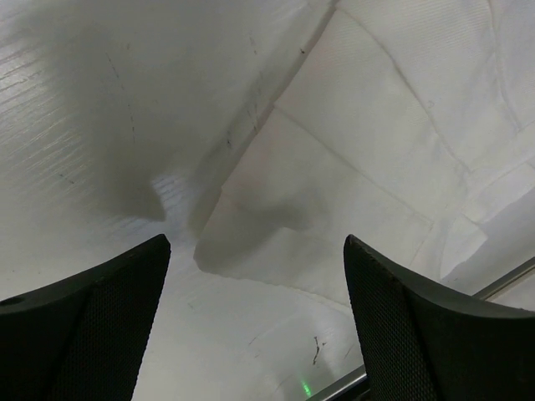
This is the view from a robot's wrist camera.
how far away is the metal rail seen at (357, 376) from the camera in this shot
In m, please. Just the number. 0.319
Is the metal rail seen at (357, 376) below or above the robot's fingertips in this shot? below
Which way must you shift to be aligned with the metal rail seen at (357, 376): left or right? right
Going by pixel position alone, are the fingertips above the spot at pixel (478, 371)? yes
